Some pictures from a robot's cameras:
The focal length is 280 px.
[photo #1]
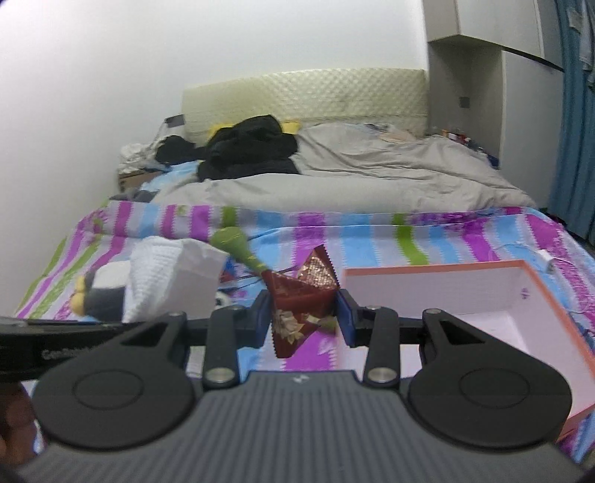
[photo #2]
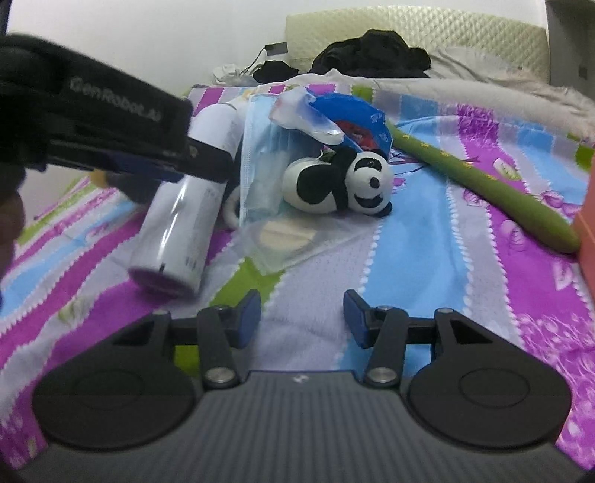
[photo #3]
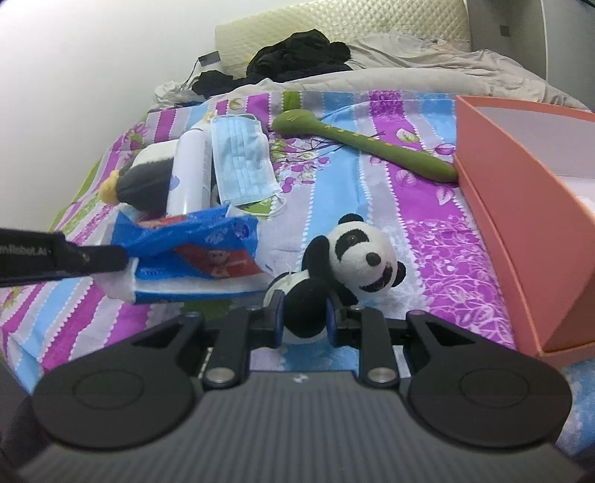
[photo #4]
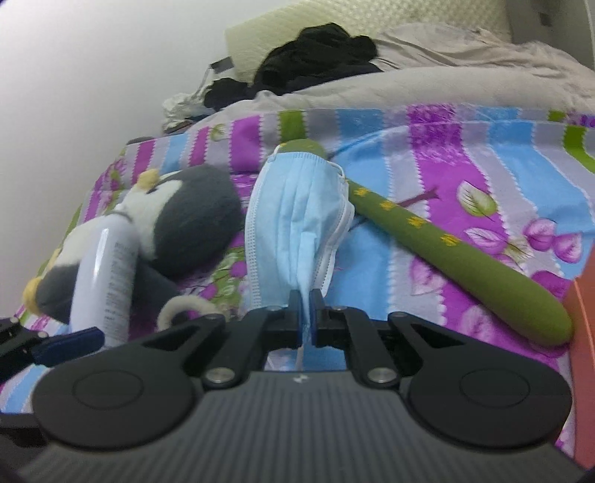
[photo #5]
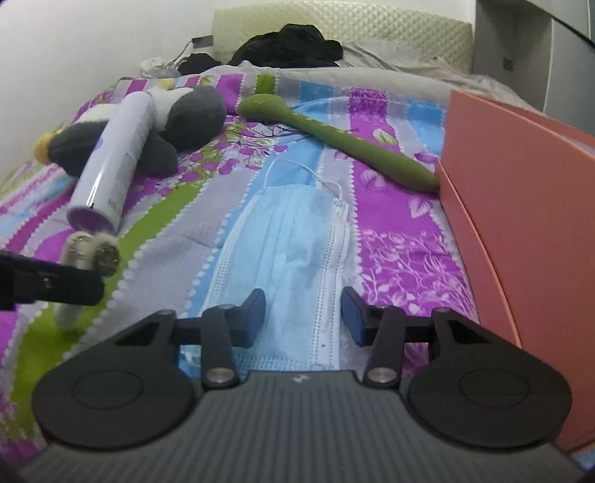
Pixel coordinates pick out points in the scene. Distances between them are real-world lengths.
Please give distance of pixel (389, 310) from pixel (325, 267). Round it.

The distance separating pixel (389, 310) and pixel (325, 267) is roughly 0.09 m.

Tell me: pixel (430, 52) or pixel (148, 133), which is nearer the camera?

For pixel (430, 52) versus pixel (148, 133), closer to the camera is pixel (148, 133).

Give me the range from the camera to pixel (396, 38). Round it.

In this image, the depth of pixel (396, 38) is roughly 1.47 m.

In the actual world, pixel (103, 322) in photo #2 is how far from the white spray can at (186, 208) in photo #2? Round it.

Measured point to point, pixel (103, 322) in photo #2 and the white spray can at (186, 208) in photo #2 are 0.13 m apart.

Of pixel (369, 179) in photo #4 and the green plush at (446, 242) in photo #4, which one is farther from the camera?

Of the green plush at (446, 242) in photo #4 and pixel (369, 179) in photo #4, the camera is farther from pixel (369, 179) in photo #4.

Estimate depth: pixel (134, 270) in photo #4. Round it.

Along the camera's viewing axis, pixel (134, 270) in photo #4 is 0.24 m out.

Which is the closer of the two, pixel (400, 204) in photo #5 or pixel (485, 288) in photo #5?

Of the two, pixel (400, 204) in photo #5 and pixel (485, 288) in photo #5, the one nearest the camera is pixel (485, 288) in photo #5.

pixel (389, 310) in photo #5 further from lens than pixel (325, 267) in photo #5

No.

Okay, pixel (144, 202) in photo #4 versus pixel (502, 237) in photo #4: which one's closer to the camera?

Out of pixel (144, 202) in photo #4 and pixel (502, 237) in photo #4, closest to the camera is pixel (502, 237) in photo #4.

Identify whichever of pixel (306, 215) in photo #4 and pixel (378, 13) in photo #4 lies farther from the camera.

Ranking pixel (306, 215) in photo #4 and pixel (378, 13) in photo #4 by depth, the farther comes out as pixel (378, 13) in photo #4.

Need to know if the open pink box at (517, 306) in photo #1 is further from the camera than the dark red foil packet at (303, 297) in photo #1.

Yes.

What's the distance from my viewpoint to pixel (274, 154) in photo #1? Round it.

In camera coordinates, pixel (274, 154) in photo #1 has a depth of 1.14 m.

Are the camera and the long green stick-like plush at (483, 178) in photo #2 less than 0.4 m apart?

Yes.

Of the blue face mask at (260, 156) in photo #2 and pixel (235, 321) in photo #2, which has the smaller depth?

Looking at the blue face mask at (260, 156) in photo #2 and pixel (235, 321) in photo #2, what sits nearer the lens is pixel (235, 321) in photo #2.

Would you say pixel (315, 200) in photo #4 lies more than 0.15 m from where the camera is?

Yes.

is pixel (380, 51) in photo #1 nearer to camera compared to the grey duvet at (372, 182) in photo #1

No.

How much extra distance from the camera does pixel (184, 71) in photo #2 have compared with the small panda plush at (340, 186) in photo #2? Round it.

The camera's distance to pixel (184, 71) in photo #2 is greater than its distance to the small panda plush at (340, 186) in photo #2 by 1.18 m.

